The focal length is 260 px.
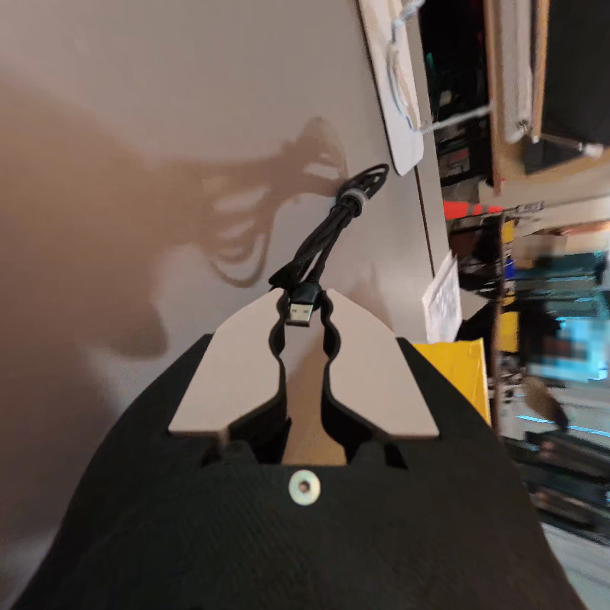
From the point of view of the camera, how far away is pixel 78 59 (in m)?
0.109

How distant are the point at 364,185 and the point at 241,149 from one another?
89 millimetres

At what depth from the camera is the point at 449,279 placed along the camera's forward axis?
64.7 centimetres

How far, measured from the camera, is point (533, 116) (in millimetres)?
274

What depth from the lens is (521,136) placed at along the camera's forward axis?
278mm

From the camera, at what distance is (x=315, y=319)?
0.230m

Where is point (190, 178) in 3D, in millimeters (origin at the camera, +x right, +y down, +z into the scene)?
(-63, -70, 145)

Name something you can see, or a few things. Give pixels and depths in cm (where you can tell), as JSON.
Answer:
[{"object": "grey table", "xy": [163, 130], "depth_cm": 13.4}, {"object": "bundled black cable", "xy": [331, 238]}]

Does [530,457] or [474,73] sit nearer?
[530,457]

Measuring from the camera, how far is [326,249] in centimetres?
16.2

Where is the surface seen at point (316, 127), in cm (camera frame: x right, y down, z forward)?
(1.0, -15.8, 23.4)

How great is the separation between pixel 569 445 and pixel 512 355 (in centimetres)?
207.9

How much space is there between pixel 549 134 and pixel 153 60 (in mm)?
375

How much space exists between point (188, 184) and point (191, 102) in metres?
0.046

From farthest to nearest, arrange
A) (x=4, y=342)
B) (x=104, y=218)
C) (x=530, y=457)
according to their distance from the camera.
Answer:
(x=530, y=457) > (x=104, y=218) > (x=4, y=342)

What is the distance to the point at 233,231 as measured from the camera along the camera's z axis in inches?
6.53

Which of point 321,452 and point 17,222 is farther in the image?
point 321,452

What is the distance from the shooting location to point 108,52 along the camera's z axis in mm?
117
